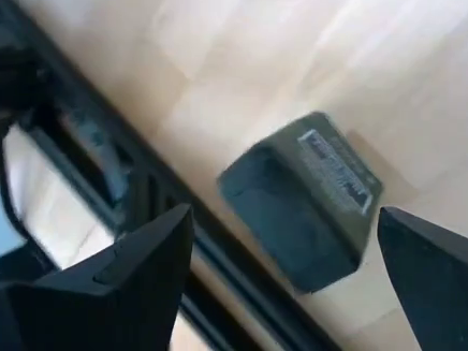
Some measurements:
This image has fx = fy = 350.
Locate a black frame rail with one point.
(103, 148)
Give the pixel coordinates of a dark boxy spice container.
(304, 214)
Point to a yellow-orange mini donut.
I can't tell, because I don't see any yellow-orange mini donut.
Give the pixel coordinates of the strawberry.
This photo doesn't show any strawberry.
